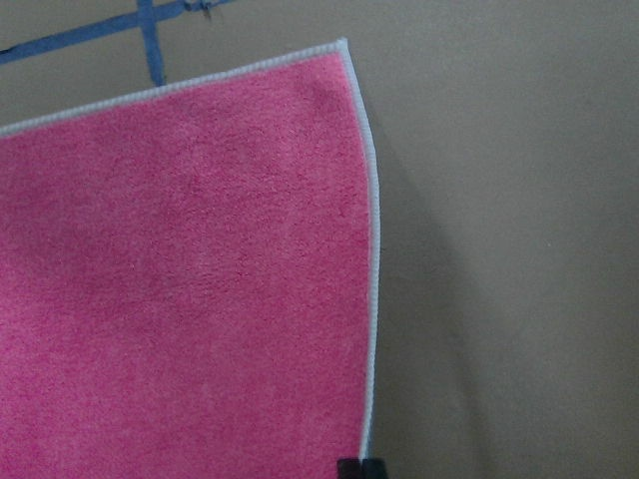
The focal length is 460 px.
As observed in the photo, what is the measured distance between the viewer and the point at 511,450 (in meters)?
0.238

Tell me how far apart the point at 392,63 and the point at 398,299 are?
13.4 cm

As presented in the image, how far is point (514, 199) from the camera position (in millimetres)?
249

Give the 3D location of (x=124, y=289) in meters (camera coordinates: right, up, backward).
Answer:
(-0.112, -0.030, -0.264)

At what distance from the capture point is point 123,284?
0.264 meters

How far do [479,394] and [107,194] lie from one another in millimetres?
240

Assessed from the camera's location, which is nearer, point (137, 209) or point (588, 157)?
point (588, 157)

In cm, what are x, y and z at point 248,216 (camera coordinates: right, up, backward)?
(-4.1, 1.2, -26.1)

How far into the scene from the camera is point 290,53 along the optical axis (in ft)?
0.883

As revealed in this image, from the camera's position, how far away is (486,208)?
0.821 ft

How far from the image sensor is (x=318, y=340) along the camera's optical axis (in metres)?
0.249

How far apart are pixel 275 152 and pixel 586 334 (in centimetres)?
19.4

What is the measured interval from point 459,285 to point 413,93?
110mm

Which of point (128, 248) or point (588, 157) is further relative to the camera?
point (128, 248)

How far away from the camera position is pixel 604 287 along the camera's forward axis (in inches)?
9.46

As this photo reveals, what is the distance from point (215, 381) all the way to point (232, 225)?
0.086m

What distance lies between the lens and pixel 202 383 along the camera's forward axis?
251 mm

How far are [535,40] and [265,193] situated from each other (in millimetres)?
173

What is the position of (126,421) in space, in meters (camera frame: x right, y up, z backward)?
(-0.107, -0.101, -0.253)

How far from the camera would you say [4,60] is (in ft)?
0.953
